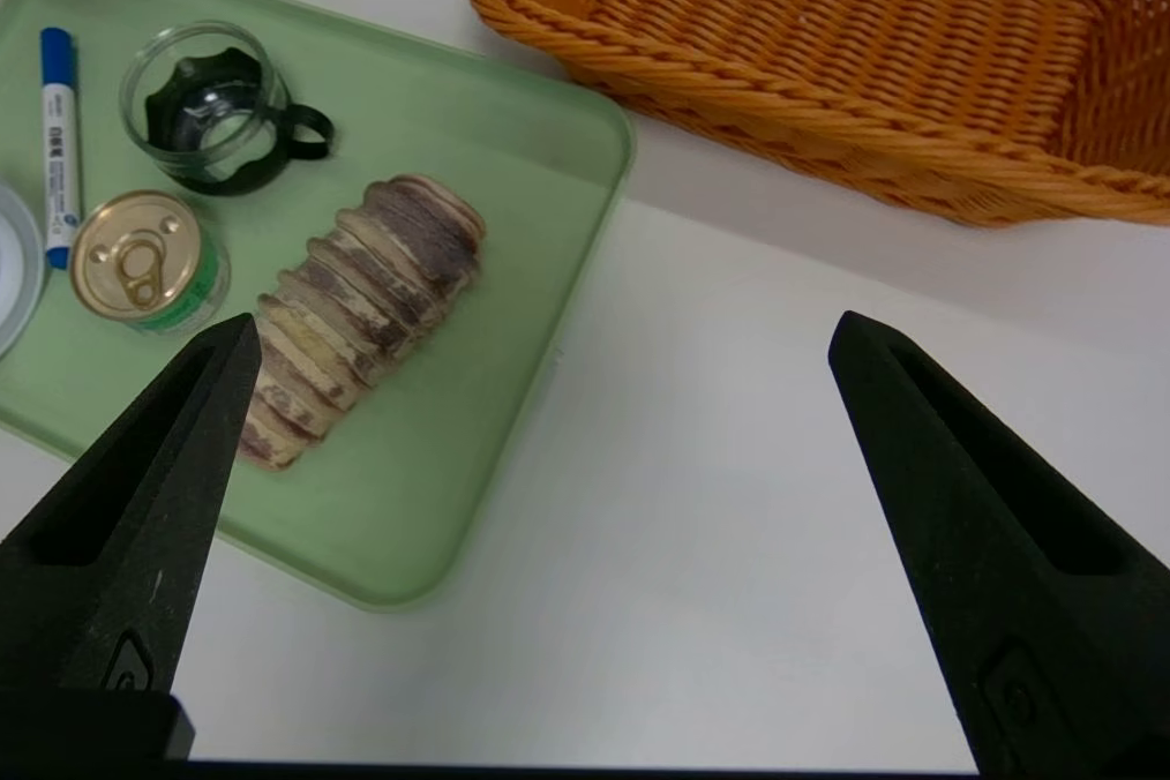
Suppose the image is cut down the middle and the two halves trade places. Would the part of the pale green tray at (357, 518) then sit in the right-hand half? Answer: yes
Suppose the planner mirrors the frame horizontally. Which side, right or left, holds the pale green tray at (357, 518)? Answer: right
